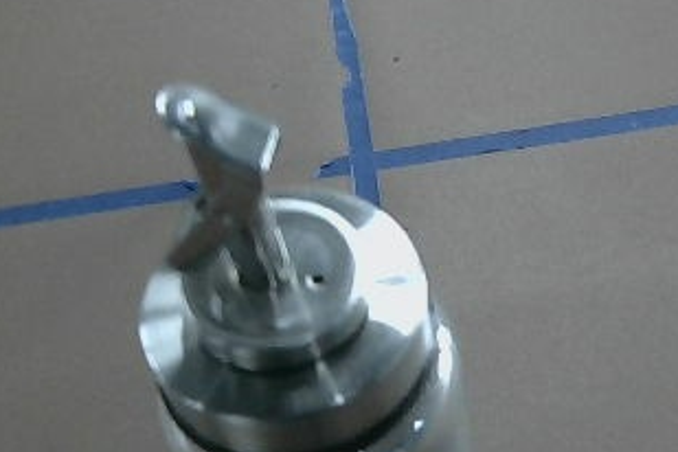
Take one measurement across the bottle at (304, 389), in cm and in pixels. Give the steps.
Physical size ≈ 5.6 cm
Edge pixels: (162, 425), (454, 352)
Size in pixels = sqrt((454 - 162)^2 + (425 - 352)^2) = 301 px
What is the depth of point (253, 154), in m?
0.147
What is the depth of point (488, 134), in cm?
42.3
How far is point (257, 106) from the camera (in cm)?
43.8
